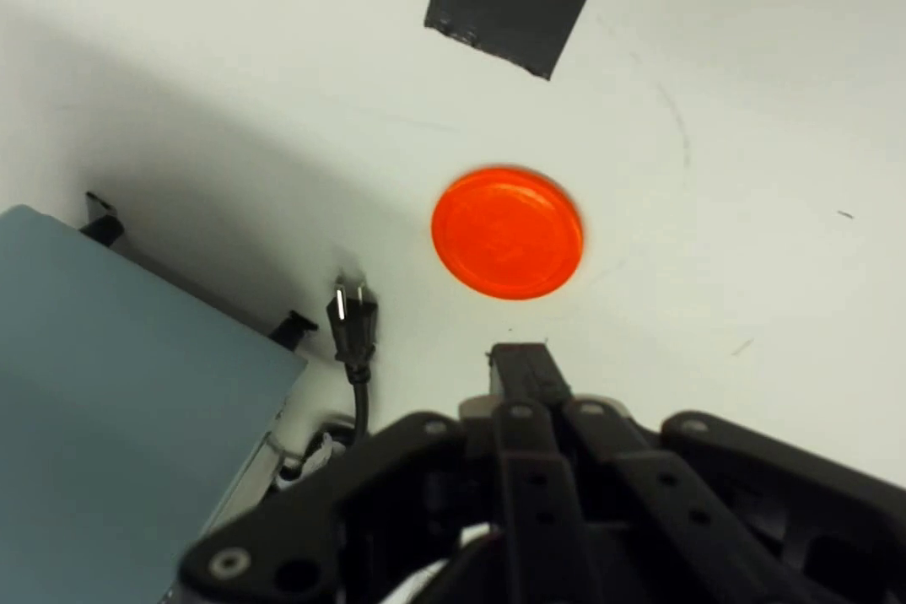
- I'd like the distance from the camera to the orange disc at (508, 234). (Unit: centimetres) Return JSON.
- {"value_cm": 27.2}
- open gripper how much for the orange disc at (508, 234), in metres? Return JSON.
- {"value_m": 0.067}
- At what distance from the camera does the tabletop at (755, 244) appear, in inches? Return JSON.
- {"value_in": 9.5}
